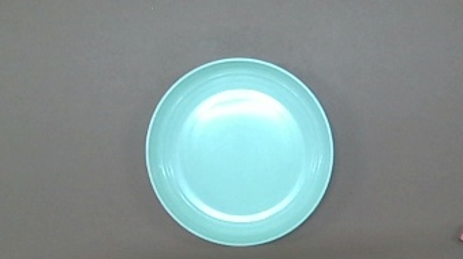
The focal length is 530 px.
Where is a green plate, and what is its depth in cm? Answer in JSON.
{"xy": [241, 151], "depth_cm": 57.6}
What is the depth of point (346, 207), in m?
0.59
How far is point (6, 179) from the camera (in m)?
0.59
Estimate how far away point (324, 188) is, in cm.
55.6
